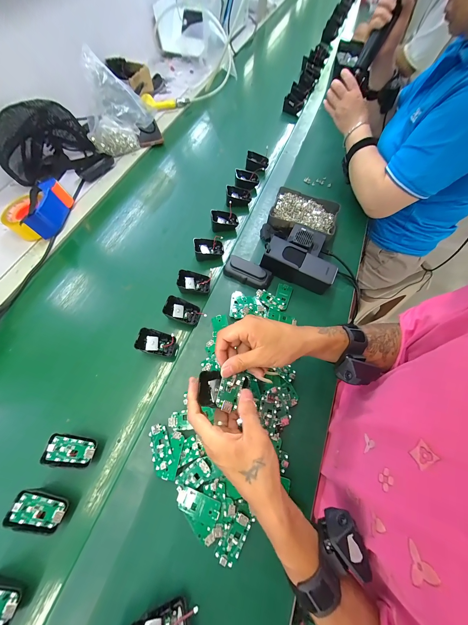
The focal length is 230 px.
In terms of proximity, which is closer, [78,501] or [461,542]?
[461,542]

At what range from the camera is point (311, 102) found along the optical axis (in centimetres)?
86.7

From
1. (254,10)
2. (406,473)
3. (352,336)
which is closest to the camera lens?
(406,473)

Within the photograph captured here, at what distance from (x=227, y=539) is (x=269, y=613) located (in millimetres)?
94

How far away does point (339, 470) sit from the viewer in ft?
1.054

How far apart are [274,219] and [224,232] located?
13.1cm

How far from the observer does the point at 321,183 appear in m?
0.673

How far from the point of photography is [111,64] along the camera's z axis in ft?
2.587

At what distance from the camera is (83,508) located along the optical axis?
0.346 metres

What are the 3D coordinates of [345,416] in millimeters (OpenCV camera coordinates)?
(177, 166, 362)

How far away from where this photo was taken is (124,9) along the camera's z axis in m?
0.830

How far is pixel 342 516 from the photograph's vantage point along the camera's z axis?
0.805ft

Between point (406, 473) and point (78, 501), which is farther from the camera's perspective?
point (78, 501)

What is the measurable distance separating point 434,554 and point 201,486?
0.276 meters

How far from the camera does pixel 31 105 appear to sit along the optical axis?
1.839 ft

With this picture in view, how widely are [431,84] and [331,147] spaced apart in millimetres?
280

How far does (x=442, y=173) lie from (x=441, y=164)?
1.8 cm

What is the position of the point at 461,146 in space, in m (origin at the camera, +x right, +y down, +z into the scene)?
(0.426, -0.309, 0.425)

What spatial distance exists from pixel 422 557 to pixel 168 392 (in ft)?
1.176

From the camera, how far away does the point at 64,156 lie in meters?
0.683

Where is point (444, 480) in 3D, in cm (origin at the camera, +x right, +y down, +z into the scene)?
(17.1, 13.7, 18.5)

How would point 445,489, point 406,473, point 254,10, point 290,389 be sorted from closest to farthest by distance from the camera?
1. point 445,489
2. point 406,473
3. point 290,389
4. point 254,10

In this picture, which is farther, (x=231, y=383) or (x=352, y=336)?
(x=352, y=336)
